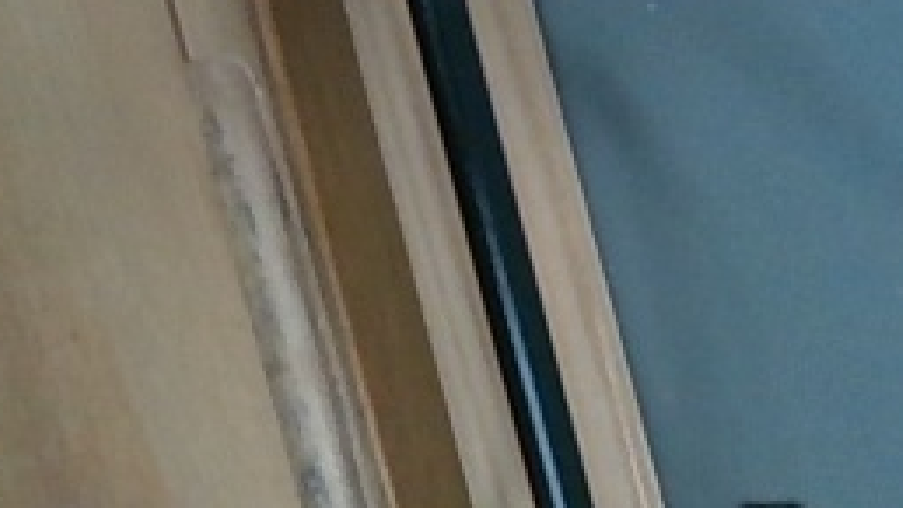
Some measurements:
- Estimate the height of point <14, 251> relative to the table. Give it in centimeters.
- 21.7 centimeters.
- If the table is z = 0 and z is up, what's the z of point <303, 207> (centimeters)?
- 14.5 centimeters.
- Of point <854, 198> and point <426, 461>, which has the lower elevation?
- Point <854, 198>.
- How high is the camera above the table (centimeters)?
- 35.9 centimeters.
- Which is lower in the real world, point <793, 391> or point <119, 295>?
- Point <793, 391>.
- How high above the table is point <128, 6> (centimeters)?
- 17.9 centimeters.
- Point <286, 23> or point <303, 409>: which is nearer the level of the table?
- Point <286, 23>.
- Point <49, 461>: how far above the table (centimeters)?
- 22.2 centimeters.
